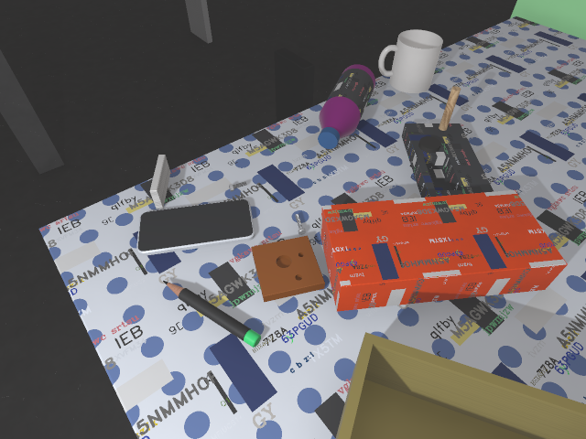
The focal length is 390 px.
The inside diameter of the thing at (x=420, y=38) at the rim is 7.4 centimetres.
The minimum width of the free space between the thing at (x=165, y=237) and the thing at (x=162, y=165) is 0.7 centimetres.
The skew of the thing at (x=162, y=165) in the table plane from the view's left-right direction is 86°.
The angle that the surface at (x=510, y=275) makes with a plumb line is 0°.
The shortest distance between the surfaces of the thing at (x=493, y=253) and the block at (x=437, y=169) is 0.4 centimetres.
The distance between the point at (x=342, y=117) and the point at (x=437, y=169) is 15.9 centimetres.
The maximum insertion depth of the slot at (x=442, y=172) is 2.3 centimetres.
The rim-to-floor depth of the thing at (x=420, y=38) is 7.7 centimetres.
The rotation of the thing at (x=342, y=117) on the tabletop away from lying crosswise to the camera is 70°.
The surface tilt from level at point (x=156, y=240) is 0°.
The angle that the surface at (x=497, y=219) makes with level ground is 0°.
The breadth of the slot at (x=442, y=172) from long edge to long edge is 3.6 centimetres.
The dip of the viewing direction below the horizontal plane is 48°.
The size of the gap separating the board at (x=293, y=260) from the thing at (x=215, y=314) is 3.6 centimetres.
